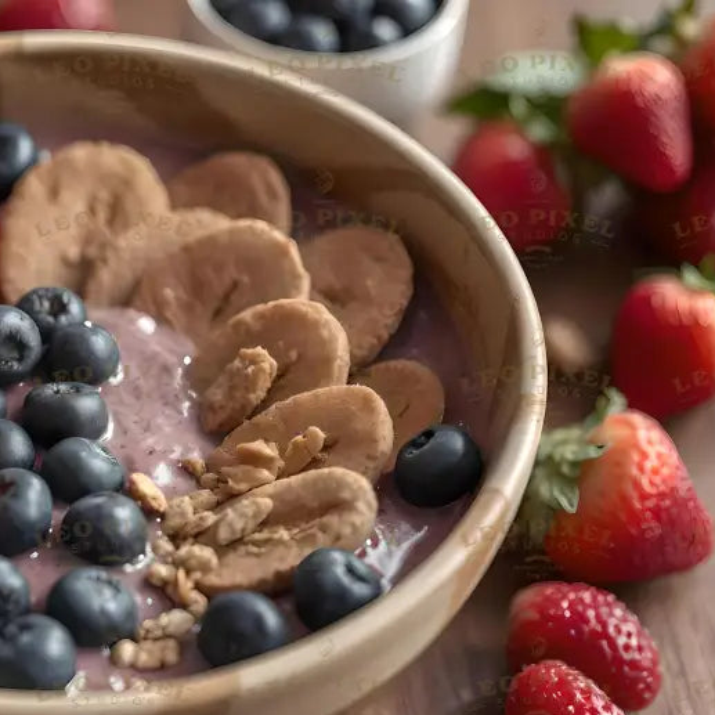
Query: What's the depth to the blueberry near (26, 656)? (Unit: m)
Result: 0.297 metres.
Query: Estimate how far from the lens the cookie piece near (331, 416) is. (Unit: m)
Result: 0.329 metres.
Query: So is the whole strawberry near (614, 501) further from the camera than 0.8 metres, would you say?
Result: Nope.
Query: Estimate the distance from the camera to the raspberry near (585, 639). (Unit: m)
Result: 0.338 metres.
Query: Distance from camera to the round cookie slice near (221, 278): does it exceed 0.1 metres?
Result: Yep.
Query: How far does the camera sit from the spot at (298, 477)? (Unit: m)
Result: 0.321 metres.
